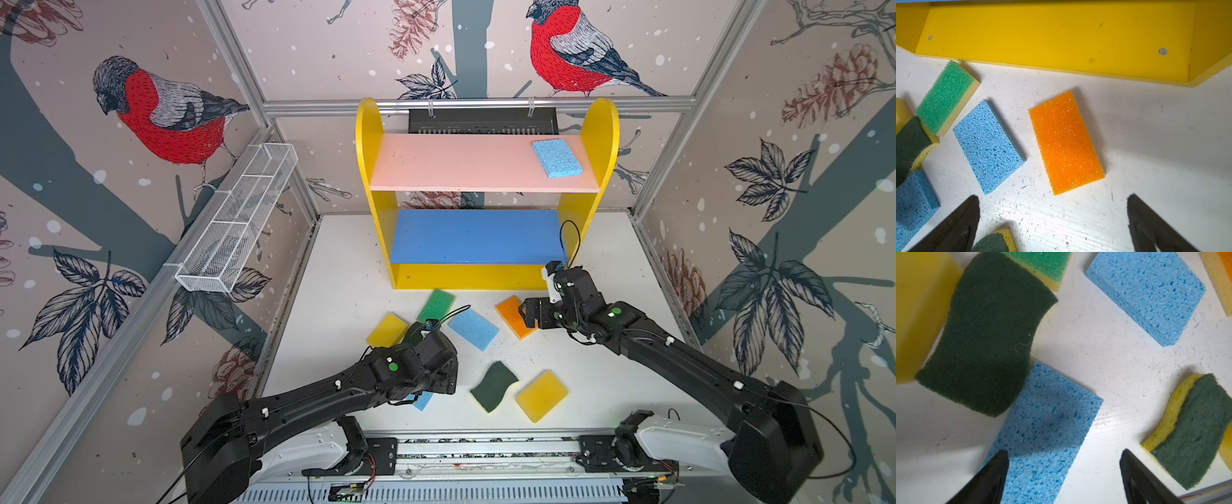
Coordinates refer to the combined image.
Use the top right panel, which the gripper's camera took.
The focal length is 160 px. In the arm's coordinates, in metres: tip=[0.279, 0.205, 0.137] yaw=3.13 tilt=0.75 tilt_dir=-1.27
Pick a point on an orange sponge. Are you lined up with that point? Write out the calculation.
Orange sponge: at (1065, 142)
Going straight down, the gripper lands at: (1076, 176)
Gap right in the picture ≈ -0.012 m
Gap up in the picture ≈ 0.041 m
Picture right, in the arm's axes = (cos(yaw), sin(yaw)) = (cos(3.13), sin(3.13)) = (-1.000, 0.012)
Picture up, in the arm's axes = (-sin(yaw), cos(yaw)) = (-0.012, -1.000)
Move = gap right × picture right + gap up × picture up = -0.012 × (-1.000, 0.012) + 0.041 × (-0.012, -1.000) = (0.012, -0.041) m
New position = tip + move = (0.279, 0.205) + (0.012, -0.041) = (0.291, 0.164) m
Length of the move = √(0.012² + (-0.041)²) = 0.043 m
Lined up (within 0.02 m)? 0.043 ≥ 0.02, so no
